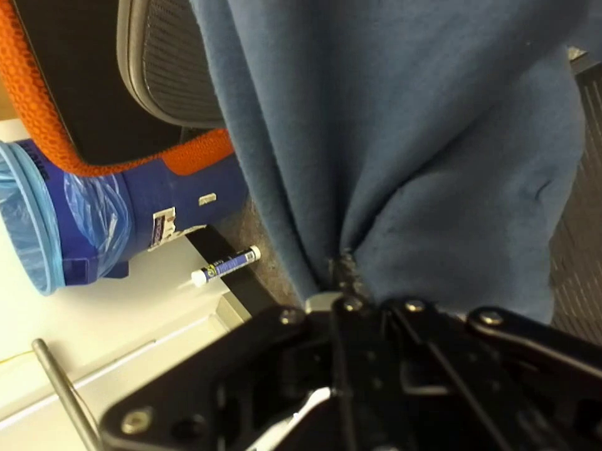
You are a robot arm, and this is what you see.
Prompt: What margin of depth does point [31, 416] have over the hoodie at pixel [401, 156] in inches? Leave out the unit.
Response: 50.4

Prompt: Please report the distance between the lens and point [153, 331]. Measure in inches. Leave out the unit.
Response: 66.4

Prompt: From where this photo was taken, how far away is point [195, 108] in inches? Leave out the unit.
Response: 18.2

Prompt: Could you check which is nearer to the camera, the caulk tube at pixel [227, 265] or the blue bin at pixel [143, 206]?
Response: blue bin

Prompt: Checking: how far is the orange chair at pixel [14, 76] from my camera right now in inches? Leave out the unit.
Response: 25.4

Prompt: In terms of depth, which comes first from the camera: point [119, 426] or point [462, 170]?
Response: point [119, 426]

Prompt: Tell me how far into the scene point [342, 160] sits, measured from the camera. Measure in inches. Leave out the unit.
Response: 6.3

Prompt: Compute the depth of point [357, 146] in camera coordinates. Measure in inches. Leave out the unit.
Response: 6.2

